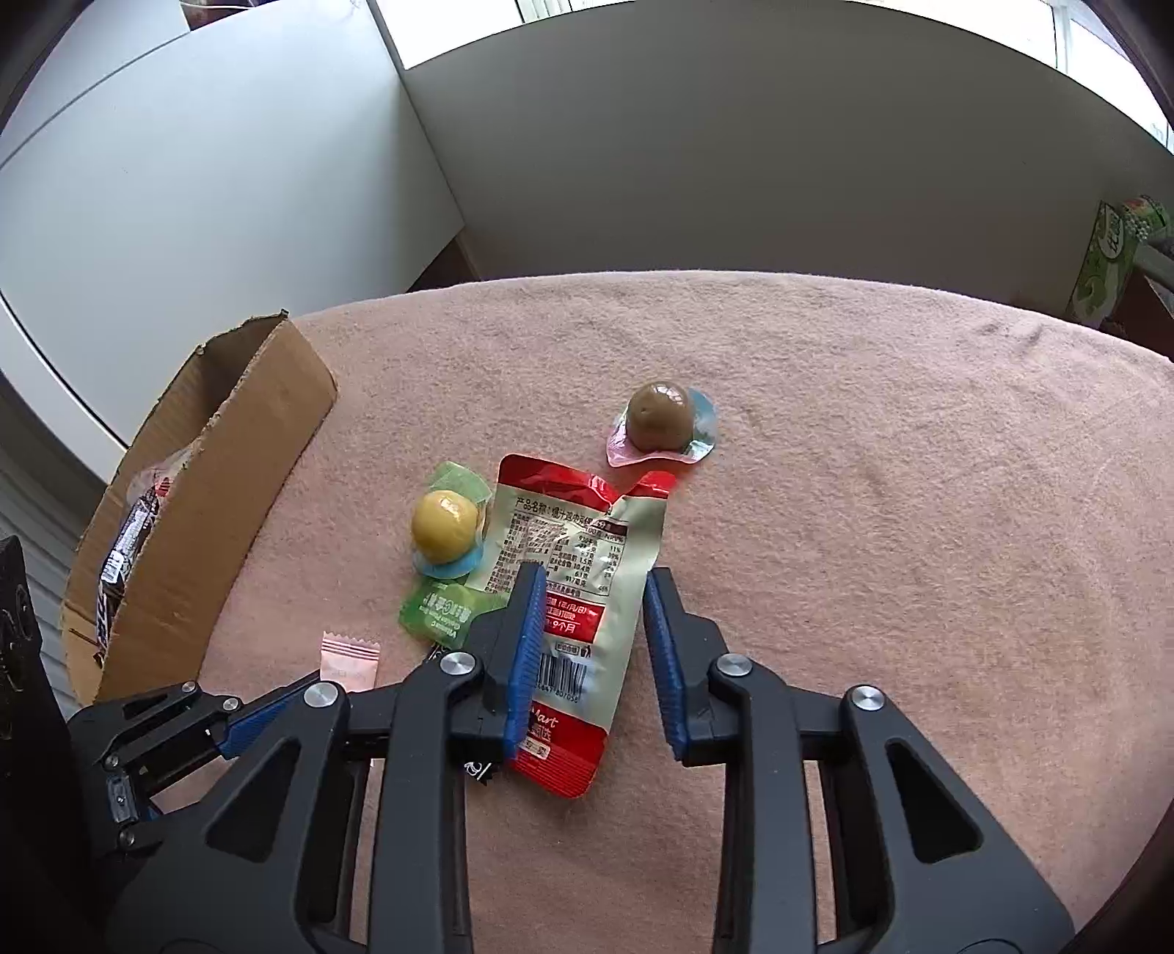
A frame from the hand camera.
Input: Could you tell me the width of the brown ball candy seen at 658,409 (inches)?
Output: 1.0 in
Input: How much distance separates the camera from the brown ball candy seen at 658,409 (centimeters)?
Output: 16.0 cm
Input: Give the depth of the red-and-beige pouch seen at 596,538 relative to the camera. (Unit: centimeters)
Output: 13.0 cm
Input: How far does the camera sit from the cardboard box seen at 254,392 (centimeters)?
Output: 18.5 cm
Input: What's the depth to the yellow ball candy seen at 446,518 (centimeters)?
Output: 15.5 cm
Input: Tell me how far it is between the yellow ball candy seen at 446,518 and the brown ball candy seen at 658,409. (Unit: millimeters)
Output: 85 mm
